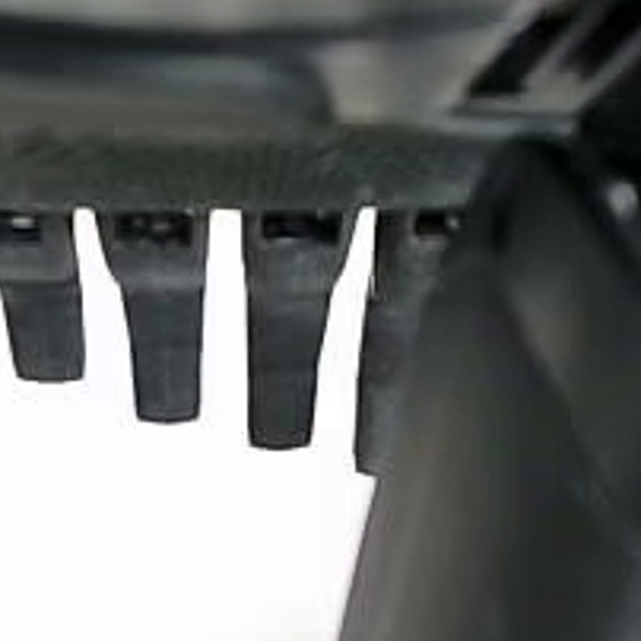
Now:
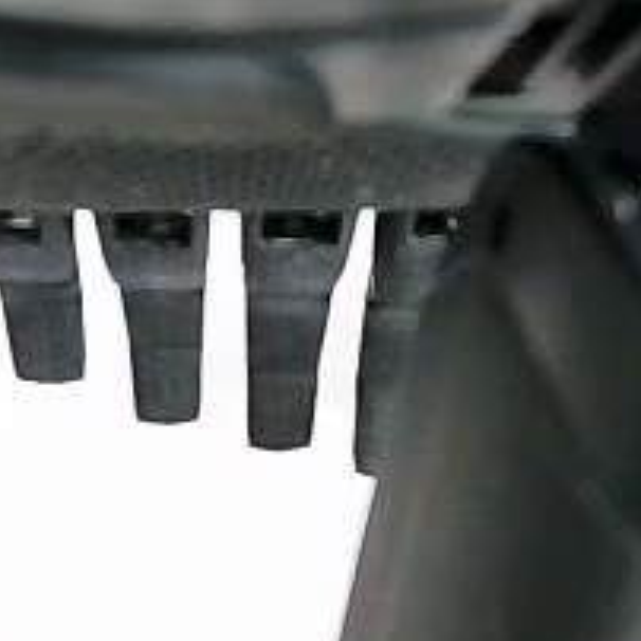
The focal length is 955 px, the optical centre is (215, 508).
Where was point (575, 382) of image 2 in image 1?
on the gripper
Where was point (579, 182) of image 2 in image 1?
on the gripper
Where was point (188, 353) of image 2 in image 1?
on the gripper
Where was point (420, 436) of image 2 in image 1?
on the gripper
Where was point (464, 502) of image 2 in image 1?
on the gripper
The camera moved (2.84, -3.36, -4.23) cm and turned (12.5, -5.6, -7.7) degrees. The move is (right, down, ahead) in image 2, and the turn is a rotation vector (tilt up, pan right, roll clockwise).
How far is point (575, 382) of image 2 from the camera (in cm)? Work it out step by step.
In image 1: it moves with the camera, so can't triangulate
Depth ≈ 5.4 cm
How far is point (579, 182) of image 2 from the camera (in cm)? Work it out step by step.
In image 1: it moves with the camera, so can't triangulate
Depth ≈ 5.6 cm
